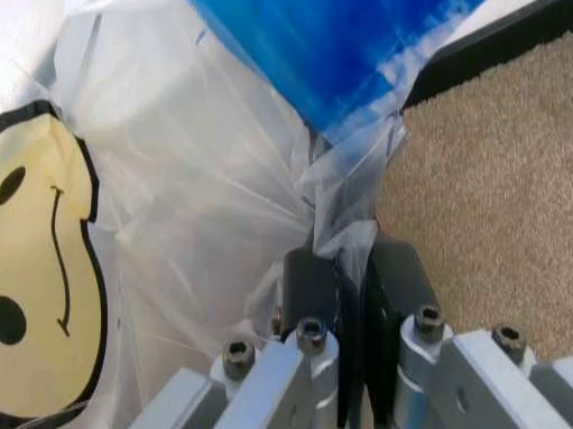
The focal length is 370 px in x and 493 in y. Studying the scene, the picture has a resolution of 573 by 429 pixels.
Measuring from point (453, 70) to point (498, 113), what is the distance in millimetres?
64

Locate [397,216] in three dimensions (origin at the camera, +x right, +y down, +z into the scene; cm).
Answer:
(13.1, 0.2, 42.7)

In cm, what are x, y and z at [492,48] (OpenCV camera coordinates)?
(23.7, -14.3, 41.1)

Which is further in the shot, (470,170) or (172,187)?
(470,170)

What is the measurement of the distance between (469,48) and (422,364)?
410mm

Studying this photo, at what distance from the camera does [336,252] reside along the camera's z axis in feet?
0.362

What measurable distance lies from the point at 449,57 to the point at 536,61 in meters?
0.099

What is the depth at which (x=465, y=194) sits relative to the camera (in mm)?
400

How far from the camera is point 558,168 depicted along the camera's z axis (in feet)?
1.204

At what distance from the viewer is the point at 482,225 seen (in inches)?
15.04

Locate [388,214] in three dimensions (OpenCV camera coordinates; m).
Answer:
(0.122, 0.000, 0.433)

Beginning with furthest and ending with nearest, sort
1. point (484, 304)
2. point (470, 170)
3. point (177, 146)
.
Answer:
point (470, 170) → point (484, 304) → point (177, 146)

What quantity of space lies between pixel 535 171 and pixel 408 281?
1.198 feet

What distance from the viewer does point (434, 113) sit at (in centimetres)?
44.5

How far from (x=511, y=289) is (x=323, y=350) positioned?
0.342 meters

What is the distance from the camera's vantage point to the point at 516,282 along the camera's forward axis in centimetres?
34.9

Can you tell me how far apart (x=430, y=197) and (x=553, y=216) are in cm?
12.2

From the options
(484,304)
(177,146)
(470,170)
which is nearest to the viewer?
(177,146)

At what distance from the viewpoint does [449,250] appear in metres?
0.390

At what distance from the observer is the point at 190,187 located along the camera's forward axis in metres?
0.167

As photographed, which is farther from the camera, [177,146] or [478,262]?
[478,262]

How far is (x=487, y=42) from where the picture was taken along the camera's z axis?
406 mm
